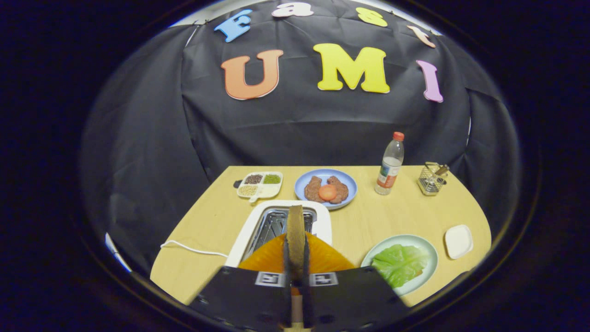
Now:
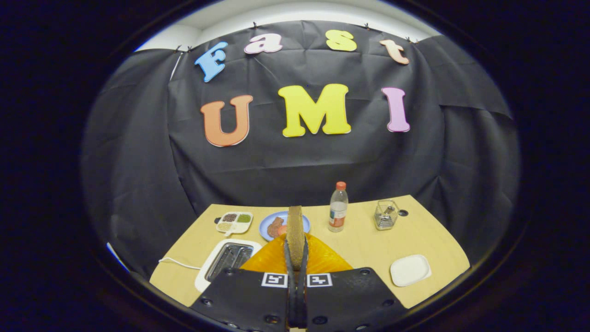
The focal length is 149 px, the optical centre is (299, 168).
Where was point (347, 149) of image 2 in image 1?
[386, 109]
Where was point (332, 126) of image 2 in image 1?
[371, 84]
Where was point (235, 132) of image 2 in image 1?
[262, 83]
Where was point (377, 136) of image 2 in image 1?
[414, 102]
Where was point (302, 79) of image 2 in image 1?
[339, 39]
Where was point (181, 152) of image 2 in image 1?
[195, 111]
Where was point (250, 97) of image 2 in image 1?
[281, 52]
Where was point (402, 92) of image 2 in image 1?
[434, 67]
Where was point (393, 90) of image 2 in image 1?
[427, 64]
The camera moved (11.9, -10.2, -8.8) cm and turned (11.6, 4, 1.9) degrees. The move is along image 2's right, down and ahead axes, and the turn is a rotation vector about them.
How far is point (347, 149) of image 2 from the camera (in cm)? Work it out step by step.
Same point in image 1: (386, 109)
Lens distortion: too large to triangulate
Depth by eye ≈ 75.0 cm
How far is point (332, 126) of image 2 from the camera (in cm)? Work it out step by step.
Same point in image 1: (371, 84)
Lens distortion: too large to triangulate
Depth by eye ≈ 71.9 cm
